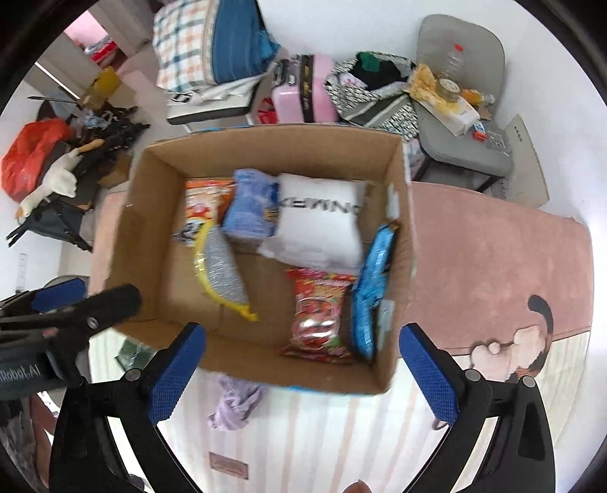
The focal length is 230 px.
Question: Tell me the distance between the surface at x=262, y=113 and the surface at x=258, y=102. Measure in m. Leave out the unit.
Answer: 0.067

Question: How far into the scene is the surface at x=304, y=278, counting from the camera? Measure in m. Leave out the unit.
Answer: 0.268

Question: How far does the camera sit from the surface at x=258, y=102? Measure in m. Leave out the unit.
Answer: 0.885

Question: I need the actual distance from the surface at x=497, y=205 to the surface at x=304, y=278, not the on-screen one. Measure in m. Leave out the unit.
Answer: 0.346

Question: Given the surface at x=178, y=209 and the surface at x=249, y=360, return the one farther from the camera.
Answer: surface at x=178, y=209

Question: What's the distance from my viewpoint to the surface at x=411, y=405? Measure in m. Leave out the unit.
Answer: 0.258

